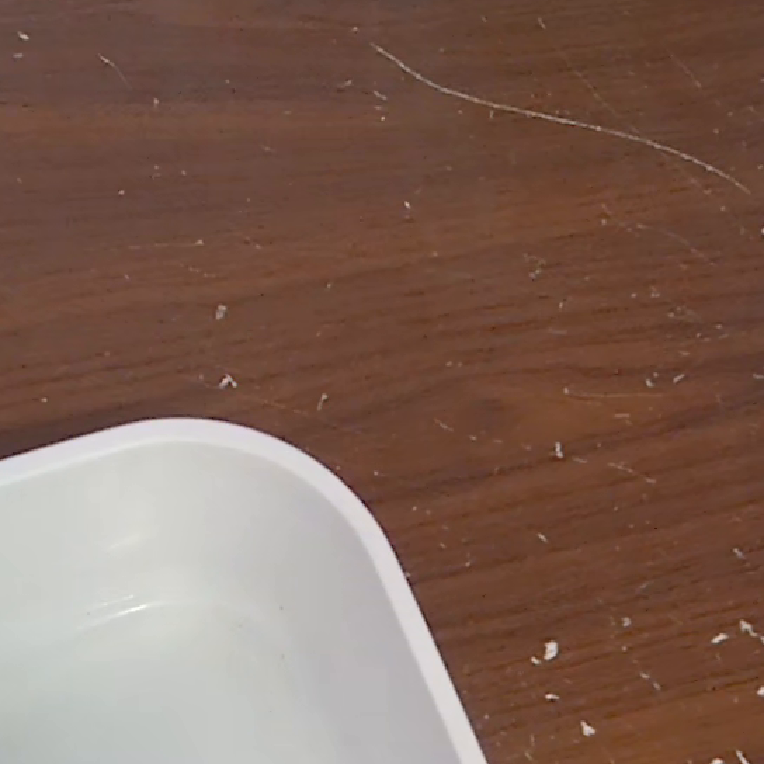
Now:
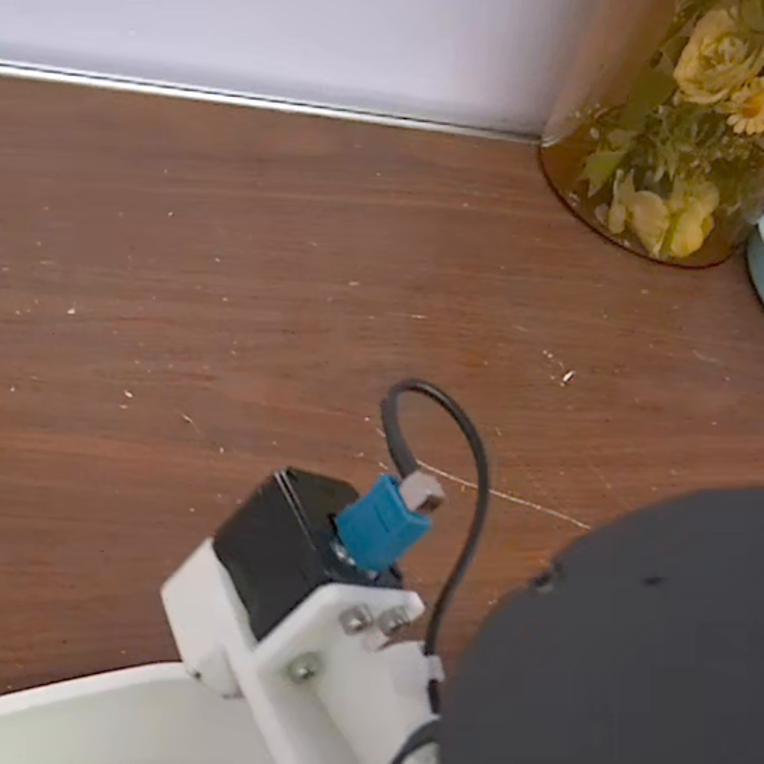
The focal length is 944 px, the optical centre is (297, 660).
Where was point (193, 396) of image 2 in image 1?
[115, 30]
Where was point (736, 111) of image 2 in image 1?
out of view
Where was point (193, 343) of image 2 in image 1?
out of view
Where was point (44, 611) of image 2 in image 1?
out of view
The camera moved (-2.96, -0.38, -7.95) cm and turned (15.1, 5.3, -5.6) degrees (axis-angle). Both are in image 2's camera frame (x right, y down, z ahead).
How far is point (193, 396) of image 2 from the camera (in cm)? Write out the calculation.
Same point in image 1: (115, 30)
Lens distortion: small, but non-square pixels can throw off triangulation
Depth by eye ≈ 43.5 cm
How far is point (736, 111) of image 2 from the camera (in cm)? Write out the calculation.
Same point in image 1: out of view, so can't triangulate
Depth by eye ≈ 51.3 cm
